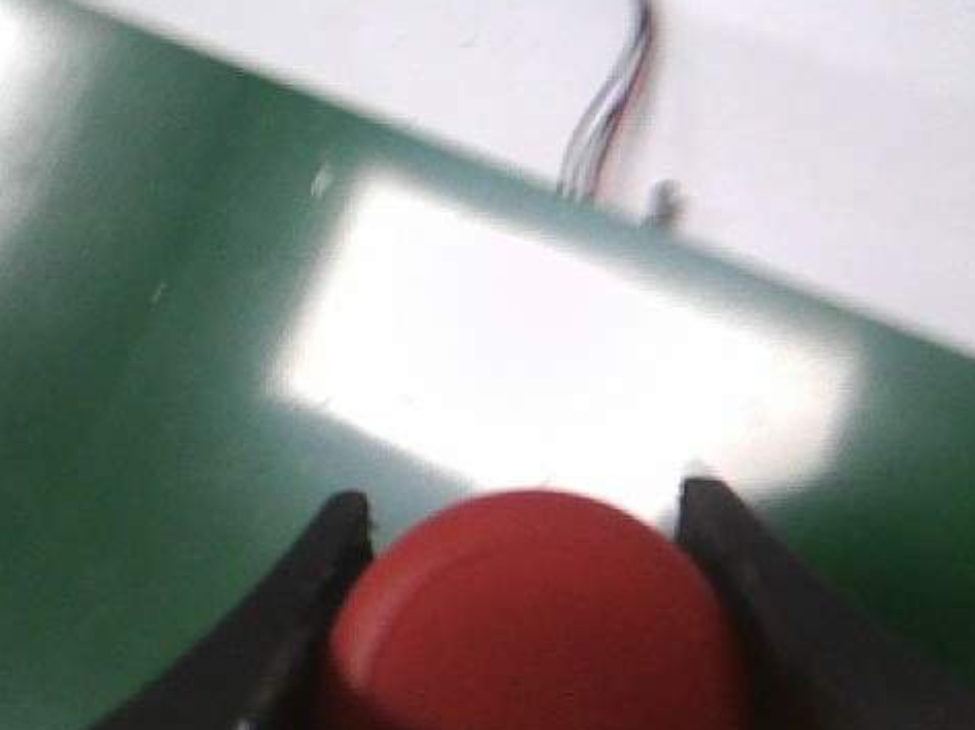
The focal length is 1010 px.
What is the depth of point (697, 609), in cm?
8.5
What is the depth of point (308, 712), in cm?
8.1
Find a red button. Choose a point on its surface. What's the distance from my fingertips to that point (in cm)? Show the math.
Where the fingertips would meet: at (543, 566), depth ≈ 11.7 cm
Red button: at (534, 652), depth ≈ 7.9 cm
Forward = object depth - fingertip depth = 7.9 - 11.7 = -3.8 cm
Right of the fingertips ≈ -0.2 cm
Down from the fingertips ≈ -0.3 cm
Straight-line distance = √(forward² + right² + down²) = √((-3.8)² + (-0.2)² + (-0.3)²) = 3.8 cm
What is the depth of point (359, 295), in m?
0.21
